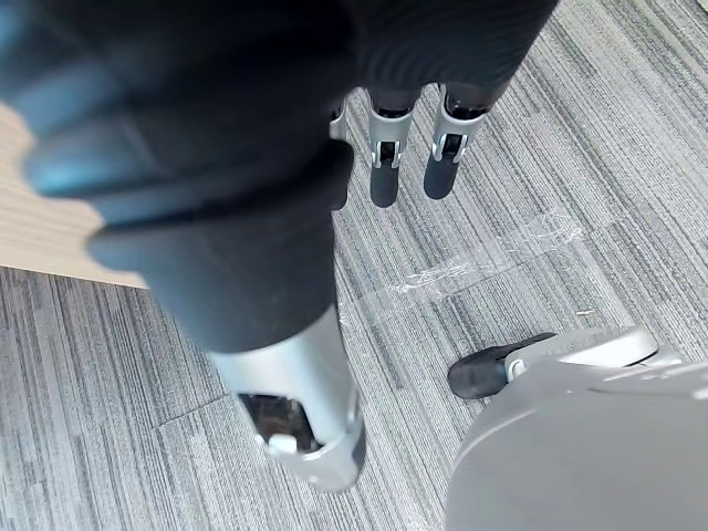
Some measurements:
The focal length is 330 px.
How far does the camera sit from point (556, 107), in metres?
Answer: About 0.574 m
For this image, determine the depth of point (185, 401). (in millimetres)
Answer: About 711 mm
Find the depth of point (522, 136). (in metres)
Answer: About 0.585 m
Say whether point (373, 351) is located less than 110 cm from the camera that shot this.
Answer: Yes
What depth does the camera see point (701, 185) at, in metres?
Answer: About 0.496 m
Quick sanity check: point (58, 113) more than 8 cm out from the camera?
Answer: No
